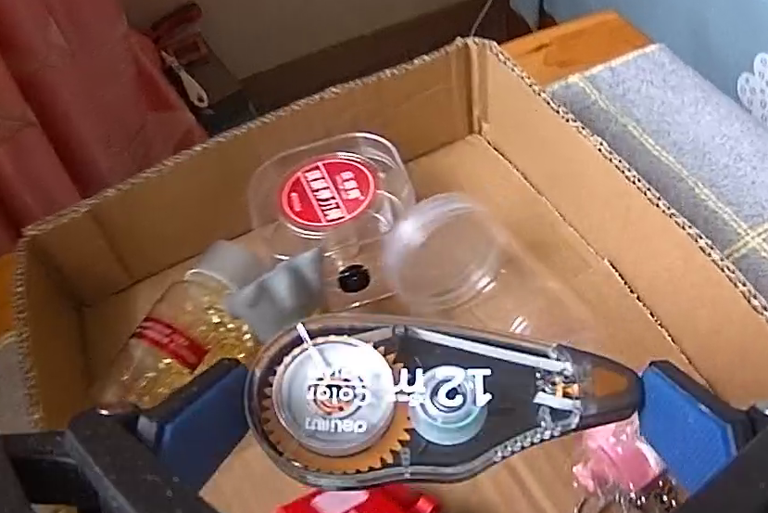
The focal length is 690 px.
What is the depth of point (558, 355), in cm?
14.3
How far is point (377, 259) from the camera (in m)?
0.297
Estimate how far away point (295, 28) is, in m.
1.249
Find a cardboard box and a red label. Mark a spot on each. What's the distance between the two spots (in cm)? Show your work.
Cardboard box: at (472, 129), depth: about 38.6 cm
Red label: at (328, 191), depth: about 30.7 cm
Offset in the image plane: about 7.7 cm
Depth offset = 38.6 - 30.7 = 7.9 cm
Distance = sqrt(offset in the image plane^2 + depth offset^2) = sqrt(7.7^2 + 7.9^2) = 11.0 cm
